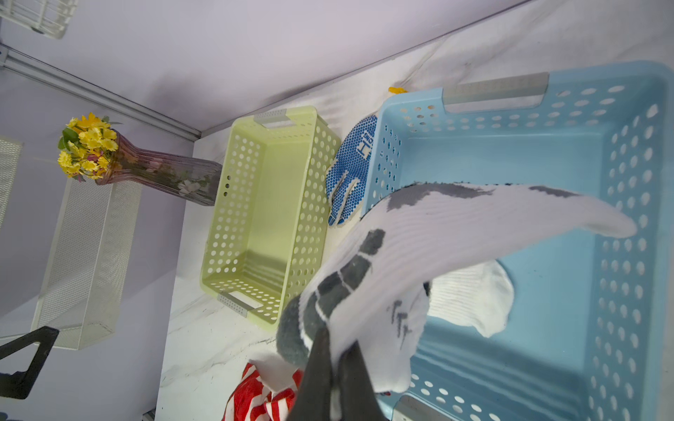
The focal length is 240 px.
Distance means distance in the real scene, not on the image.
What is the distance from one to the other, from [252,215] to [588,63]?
20.47 inches

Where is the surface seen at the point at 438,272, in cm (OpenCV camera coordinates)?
(3.6, 2.1, 8.0)

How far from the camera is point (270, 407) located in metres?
0.319

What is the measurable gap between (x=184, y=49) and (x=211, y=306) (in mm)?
482

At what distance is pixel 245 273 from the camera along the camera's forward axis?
18.95 inches

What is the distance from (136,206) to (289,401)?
47.8 cm

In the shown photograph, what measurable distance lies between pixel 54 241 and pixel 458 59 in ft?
2.570

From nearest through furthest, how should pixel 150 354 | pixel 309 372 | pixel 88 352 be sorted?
pixel 309 372 → pixel 88 352 → pixel 150 354

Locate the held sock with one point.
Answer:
(437,232)

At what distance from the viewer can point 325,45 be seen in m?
0.388

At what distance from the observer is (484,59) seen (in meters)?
0.295

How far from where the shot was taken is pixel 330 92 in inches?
16.94

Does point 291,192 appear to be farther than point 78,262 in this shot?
No

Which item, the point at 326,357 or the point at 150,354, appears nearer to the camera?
the point at 326,357

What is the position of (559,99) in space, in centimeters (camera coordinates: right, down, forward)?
(19.3, -8.4, 20.1)

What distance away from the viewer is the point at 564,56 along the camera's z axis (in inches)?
9.91

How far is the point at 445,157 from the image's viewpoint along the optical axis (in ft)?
0.977

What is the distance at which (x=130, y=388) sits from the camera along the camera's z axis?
0.598 metres
